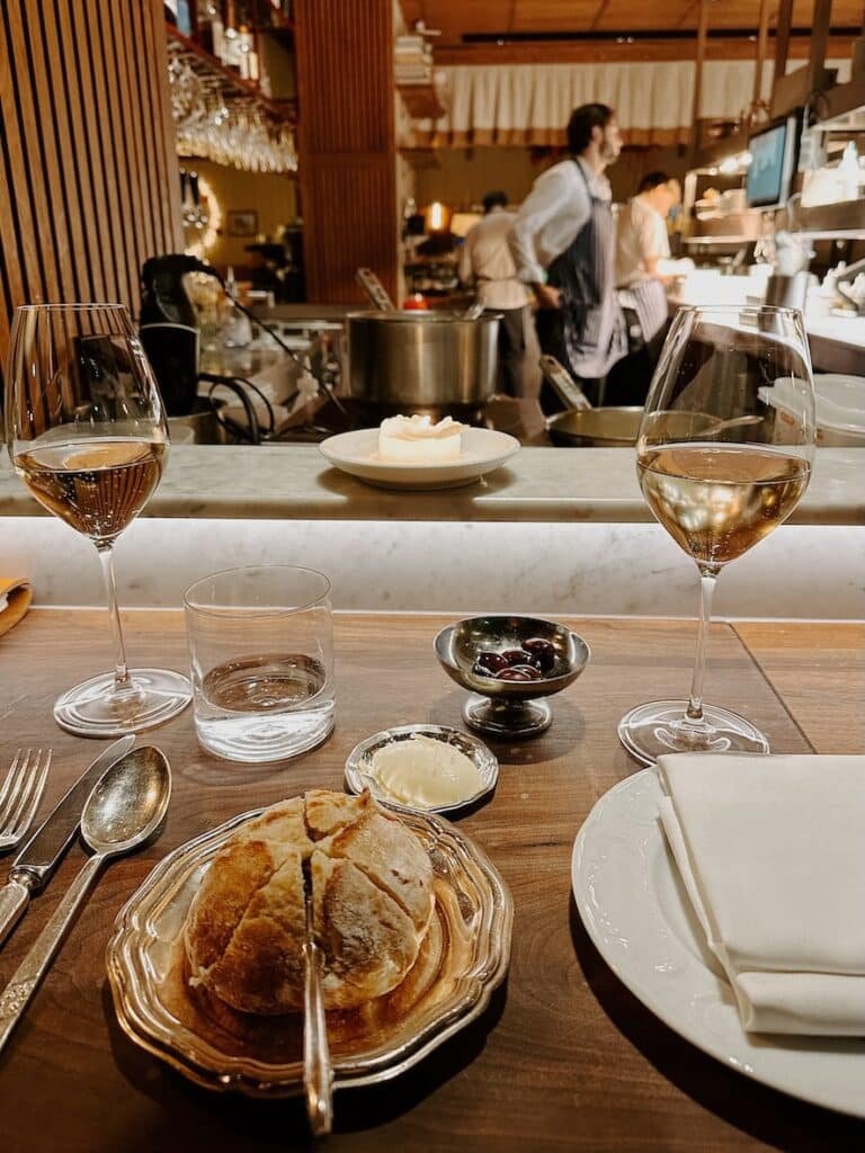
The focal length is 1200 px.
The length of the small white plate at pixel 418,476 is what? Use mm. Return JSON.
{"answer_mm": 146}
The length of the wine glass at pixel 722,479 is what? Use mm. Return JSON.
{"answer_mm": 249}
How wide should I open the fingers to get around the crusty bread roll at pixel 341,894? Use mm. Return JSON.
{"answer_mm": 108}
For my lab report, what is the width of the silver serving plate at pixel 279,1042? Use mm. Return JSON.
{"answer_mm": 163}
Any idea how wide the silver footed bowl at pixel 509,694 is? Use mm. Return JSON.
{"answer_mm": 83}
